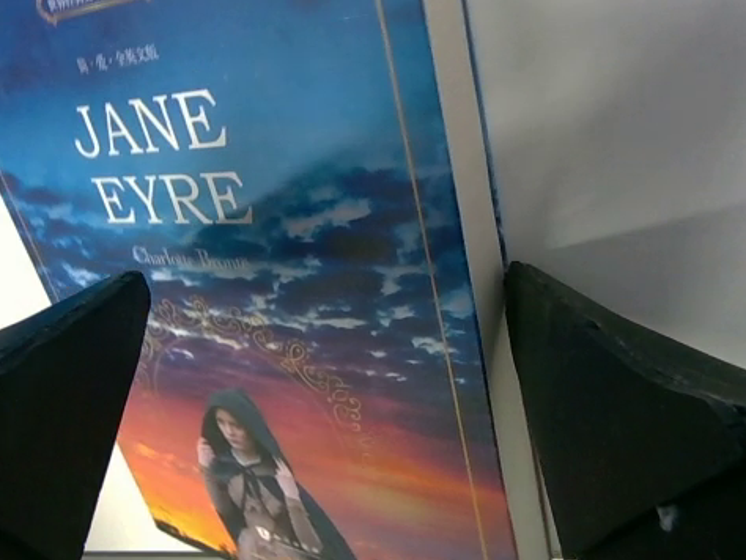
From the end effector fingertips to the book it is 6.1 centimeters.
